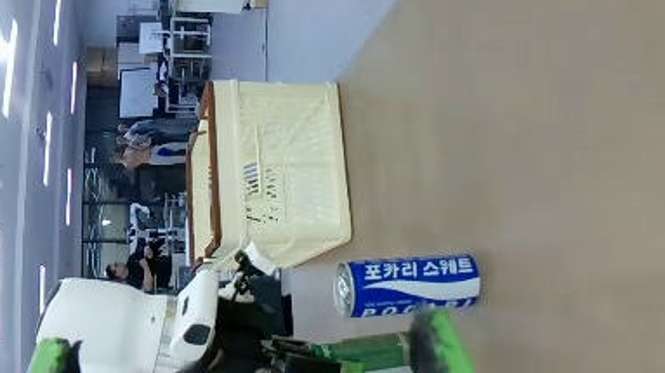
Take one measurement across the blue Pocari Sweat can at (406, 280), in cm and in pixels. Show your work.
Actual size ≈ 4.4 cm
Endpoints: (405, 259), (409, 311)
Size in pixels = √((409 - 405)² + (311 - 259)²) = 52 px
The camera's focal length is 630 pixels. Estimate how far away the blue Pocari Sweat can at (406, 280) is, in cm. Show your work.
Depth = focal length · actual size / size in pixels = 630 · 4.4 / 52 = 53.3 cm
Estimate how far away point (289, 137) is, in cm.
84.5
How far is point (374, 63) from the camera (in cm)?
77.5
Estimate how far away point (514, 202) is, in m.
0.47
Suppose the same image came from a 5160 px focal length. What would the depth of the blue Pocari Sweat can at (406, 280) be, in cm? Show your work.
Depth = focal length · actual size / size in pixels = 5160 · 4.4 / 52 = 436.6 cm
